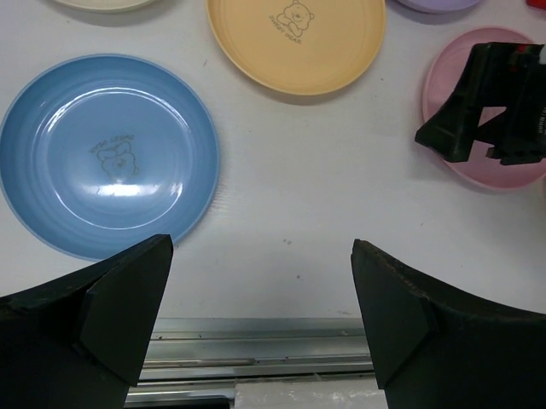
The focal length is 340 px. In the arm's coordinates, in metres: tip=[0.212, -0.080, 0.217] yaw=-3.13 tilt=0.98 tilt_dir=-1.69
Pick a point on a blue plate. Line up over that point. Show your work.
Blue plate: pixel (111, 155)
Spot straight below the gripper: (229, 238)
Gap right in the picture ~ -0.118 m
Gap up in the picture ~ 0.081 m
Picture right, in the arm's axes = (cos(yaw), sin(yaw)) = (cos(-3.13), sin(-3.13)) = (-1.000, -0.012)
Picture up, in the arm's axes = (-sin(yaw), cos(yaw)) = (0.012, -1.000)
Move = gap right * picture right + gap up * picture up = -0.118 * (-1.000, -0.012) + 0.081 * (0.012, -1.000) = (0.119, -0.080) m
Target = tip + move = (0.212, -0.080) + (0.119, -0.080) = (0.331, -0.160) m
Distance to move = sqrt(0.119**2 + (-0.080)**2) = 0.143 m
Lined up already (within 0.02 m)? 0.143 >= 0.02, so no
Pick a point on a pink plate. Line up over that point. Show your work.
Pink plate: pixel (482, 170)
Spot straight below the gripper: (229, 238)
Gap right in the picture ~ 0.306 m
Gap up in the picture ~ 0.085 m
Picture right, in the arm's axes = (cos(yaw), sin(yaw)) = (cos(-3.13), sin(-3.13)) = (-1.000, -0.012)
Picture up, in the arm's axes = (-sin(yaw), cos(yaw)) = (0.012, -1.000)
Move = gap right * picture right + gap up * picture up = 0.306 * (-1.000, -0.012) + 0.085 * (0.012, -1.000) = (-0.305, -0.089) m
Target = tip + move = (0.212, -0.080) + (-0.305, -0.089) = (-0.093, -0.169) m
Distance to move = sqrt((-0.305)**2 + (-0.089)**2) = 0.318 m
Lined up already (within 0.02 m)? 0.318 >= 0.02, so no
